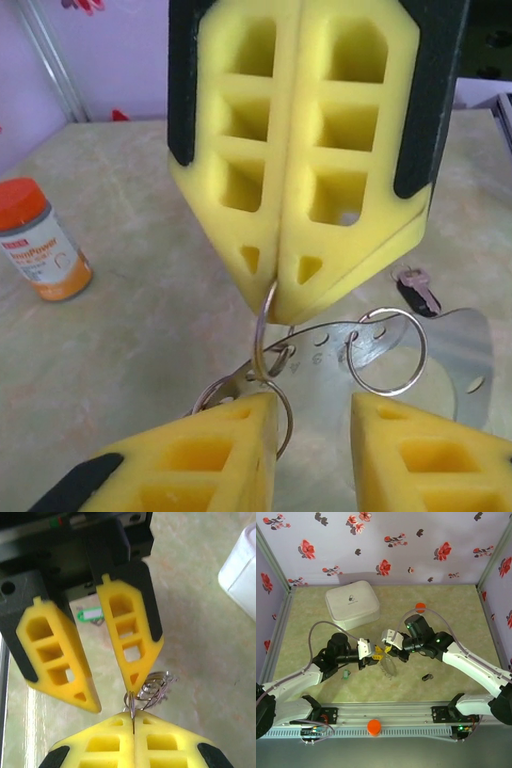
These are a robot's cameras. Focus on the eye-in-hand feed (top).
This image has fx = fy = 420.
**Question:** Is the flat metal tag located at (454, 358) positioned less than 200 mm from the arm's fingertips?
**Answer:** No

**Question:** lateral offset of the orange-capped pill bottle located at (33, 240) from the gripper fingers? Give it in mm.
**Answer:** From here, 238 mm to the left.

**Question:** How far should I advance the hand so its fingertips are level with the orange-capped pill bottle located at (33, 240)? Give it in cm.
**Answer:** Close to 24 cm.

